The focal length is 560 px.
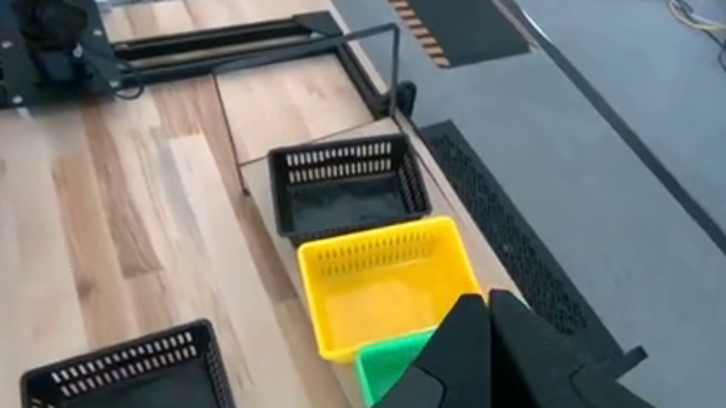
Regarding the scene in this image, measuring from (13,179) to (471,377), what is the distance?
2.453 feet

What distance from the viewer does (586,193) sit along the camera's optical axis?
1.929 m

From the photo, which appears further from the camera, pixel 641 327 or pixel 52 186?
pixel 641 327

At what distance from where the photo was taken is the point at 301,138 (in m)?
0.778

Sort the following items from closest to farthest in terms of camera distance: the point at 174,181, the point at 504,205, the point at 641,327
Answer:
1. the point at 174,181
2. the point at 504,205
3. the point at 641,327

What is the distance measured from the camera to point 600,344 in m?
0.928

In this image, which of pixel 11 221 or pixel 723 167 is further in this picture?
pixel 723 167

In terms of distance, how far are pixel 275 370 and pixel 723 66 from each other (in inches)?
109.64

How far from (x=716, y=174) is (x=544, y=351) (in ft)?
7.896

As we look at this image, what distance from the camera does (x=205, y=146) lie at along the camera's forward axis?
75.3 centimetres

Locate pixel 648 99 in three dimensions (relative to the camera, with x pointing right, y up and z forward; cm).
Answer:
(122.3, 44.7, 230.5)

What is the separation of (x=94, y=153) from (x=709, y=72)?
2679 millimetres

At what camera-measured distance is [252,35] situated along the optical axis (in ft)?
2.904

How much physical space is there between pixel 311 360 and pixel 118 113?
426 millimetres

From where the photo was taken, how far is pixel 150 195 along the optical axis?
2.281 feet

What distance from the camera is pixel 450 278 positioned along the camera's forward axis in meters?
0.589

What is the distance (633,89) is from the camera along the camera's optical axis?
2.339m

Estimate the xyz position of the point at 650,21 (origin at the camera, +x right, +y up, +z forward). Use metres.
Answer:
(1.435, 0.912, 2.696)

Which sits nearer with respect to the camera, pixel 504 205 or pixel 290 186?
pixel 290 186

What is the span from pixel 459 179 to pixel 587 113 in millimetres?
1327

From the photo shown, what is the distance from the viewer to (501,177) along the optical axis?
1936 millimetres

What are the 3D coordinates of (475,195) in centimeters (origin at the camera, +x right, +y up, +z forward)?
(22.5, 1.7, 111.1)

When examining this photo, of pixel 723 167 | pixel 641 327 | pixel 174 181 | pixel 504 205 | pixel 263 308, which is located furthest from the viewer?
pixel 723 167
